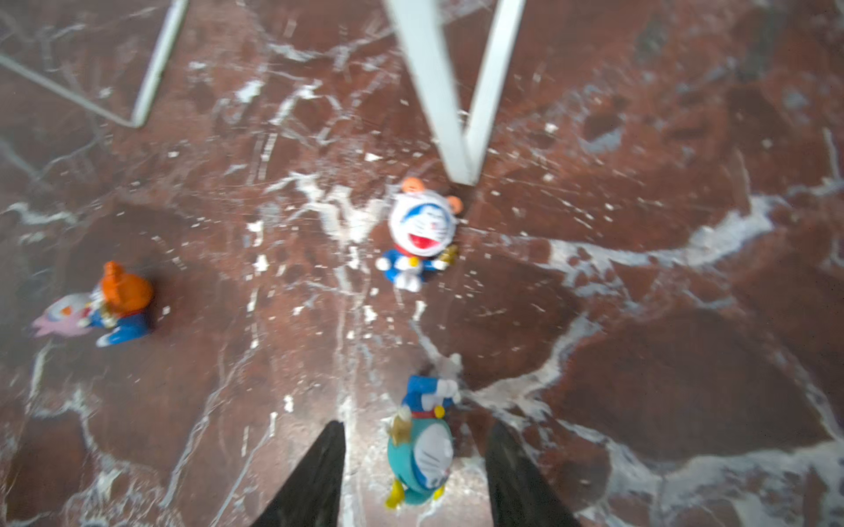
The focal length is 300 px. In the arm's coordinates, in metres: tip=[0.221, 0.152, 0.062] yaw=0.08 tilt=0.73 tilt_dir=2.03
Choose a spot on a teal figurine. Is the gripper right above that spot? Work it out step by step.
Teal figurine: at (420, 456)
Going straight down, the gripper lands at: (438, 402)
Error right in the picture ≈ -0.003 m
Error up in the picture ≈ -0.016 m
Picture right, in the arm's axes = (cos(yaw), sin(yaw)) = (cos(0.08), sin(0.08)) = (0.997, 0.080)
Picture up, in the arm's axes = (-sin(yaw), cos(yaw)) = (-0.080, 0.997)
Move = error right × picture right + error up × picture up = -0.003 × (0.997, 0.080) + (-0.016) × (-0.080, 0.997) = (-0.002, -0.016) m
Target = tip + move = (0.221, 0.152) + (-0.002, -0.016) = (0.219, 0.136) m
Distance to move = √((-0.002)² + (-0.016)²) = 0.016 m
Lined up (within 0.02 m)? 0.016 < 0.02, so yes
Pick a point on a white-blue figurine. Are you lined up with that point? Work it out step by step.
White-blue figurine: at (422, 229)
Going straight down, the gripper lands at: (438, 402)
Error right in the picture ≈ -0.001 m
Error up in the picture ≈ 0.071 m
Picture right, in the arm's axes = (cos(yaw), sin(yaw)) = (cos(0.08), sin(0.08)) = (0.997, 0.080)
Picture up, in the arm's axes = (-sin(yaw), cos(yaw)) = (-0.080, 0.997)
Move = error right × picture right + error up × picture up = -0.001 × (0.997, 0.080) + 0.071 × (-0.080, 0.997) = (-0.007, 0.071) m
Target = tip + move = (0.221, 0.152) + (-0.007, 0.071) = (0.214, 0.223) m
Distance to move = √((-0.007)² + 0.071²) = 0.071 m
Lined up (within 0.02 m)? 0.071 ≥ 0.02, so no
